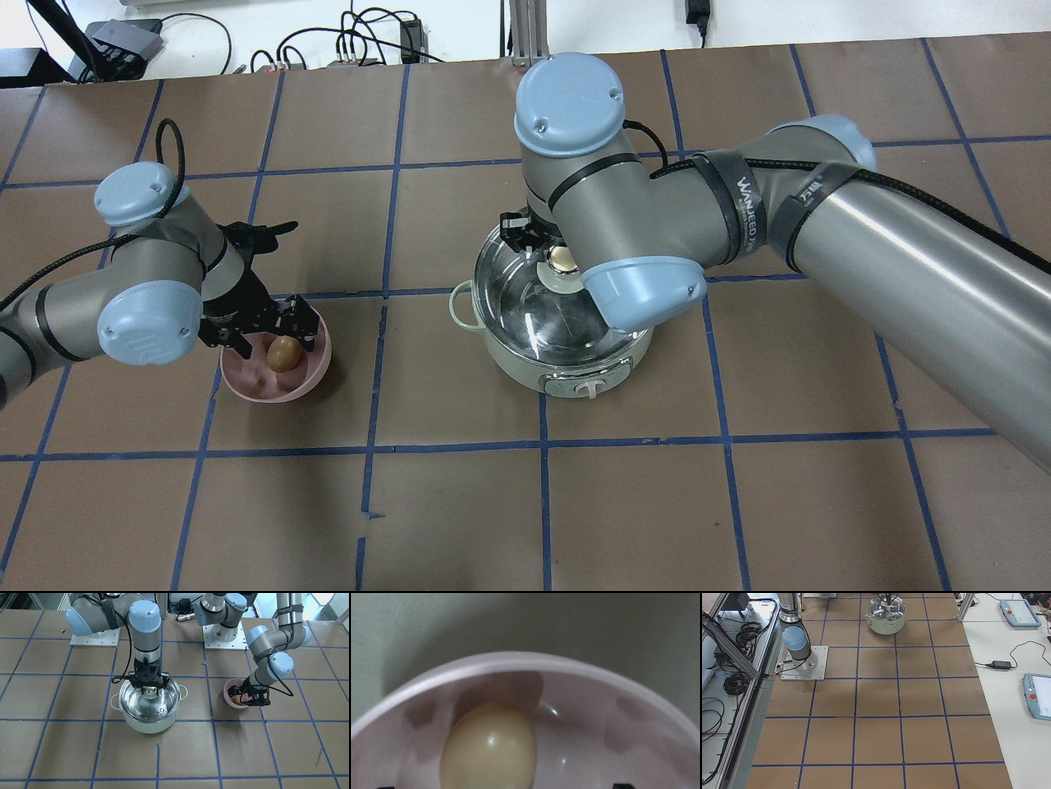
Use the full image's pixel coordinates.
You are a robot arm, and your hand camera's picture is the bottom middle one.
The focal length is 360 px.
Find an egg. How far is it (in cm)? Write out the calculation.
Pixel: (489, 762)
Opposite edges: (443, 751), (534, 774)
Size in the image = √((534 - 443)² + (774 - 751)²) = 94 px
Actual size ≈ 4.3 cm
Depth = focal length × actual size / size in the image = 360 × 4.3 / 94 = 16.5 cm
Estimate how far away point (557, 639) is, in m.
0.173
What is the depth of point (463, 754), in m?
0.158
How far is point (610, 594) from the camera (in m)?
0.167
